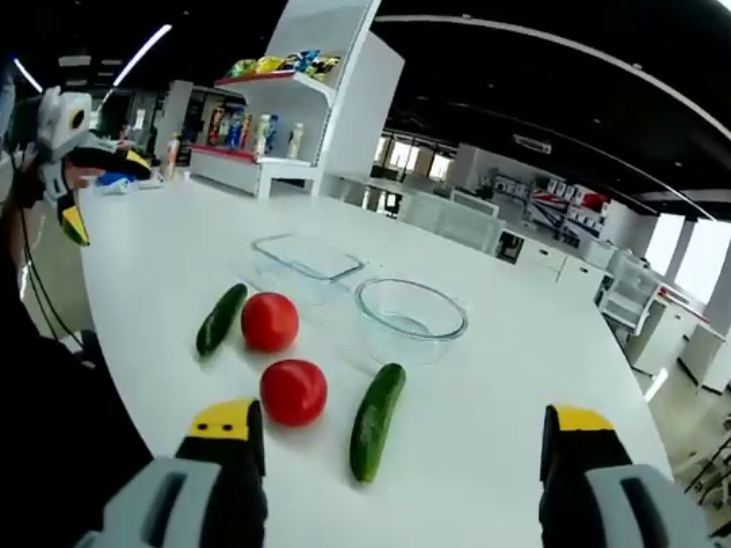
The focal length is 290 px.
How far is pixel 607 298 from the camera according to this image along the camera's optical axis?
177.4 cm

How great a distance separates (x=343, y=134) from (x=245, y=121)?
1.940 metres

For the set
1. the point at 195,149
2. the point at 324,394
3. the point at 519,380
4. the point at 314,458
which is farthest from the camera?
the point at 195,149

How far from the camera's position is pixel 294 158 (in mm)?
1265

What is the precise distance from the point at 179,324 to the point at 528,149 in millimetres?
6700

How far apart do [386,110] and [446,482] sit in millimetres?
3957

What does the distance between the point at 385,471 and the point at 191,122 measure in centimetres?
816.0

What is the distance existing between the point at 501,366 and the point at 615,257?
7.636ft

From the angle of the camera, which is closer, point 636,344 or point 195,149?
point 195,149

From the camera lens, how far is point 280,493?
176mm

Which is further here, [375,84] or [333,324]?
[375,84]

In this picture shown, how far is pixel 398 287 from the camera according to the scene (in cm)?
47.2

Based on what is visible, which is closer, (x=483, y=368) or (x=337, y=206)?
(x=483, y=368)

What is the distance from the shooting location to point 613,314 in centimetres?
176.5

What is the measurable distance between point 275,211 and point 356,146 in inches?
100.97

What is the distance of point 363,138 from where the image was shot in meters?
3.214

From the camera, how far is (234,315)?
36.8 centimetres

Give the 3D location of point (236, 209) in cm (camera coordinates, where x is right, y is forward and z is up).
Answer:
(-44.7, 88.9, 21.7)

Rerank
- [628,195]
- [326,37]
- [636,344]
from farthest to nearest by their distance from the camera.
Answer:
1. [628,195]
2. [636,344]
3. [326,37]

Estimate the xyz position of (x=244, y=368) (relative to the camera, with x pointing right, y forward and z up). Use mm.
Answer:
(-144, 299, -109)

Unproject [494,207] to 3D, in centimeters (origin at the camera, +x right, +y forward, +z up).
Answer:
(101.3, 205.2, 53.1)

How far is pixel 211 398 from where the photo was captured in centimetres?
24.5

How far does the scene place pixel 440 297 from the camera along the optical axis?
0.457m
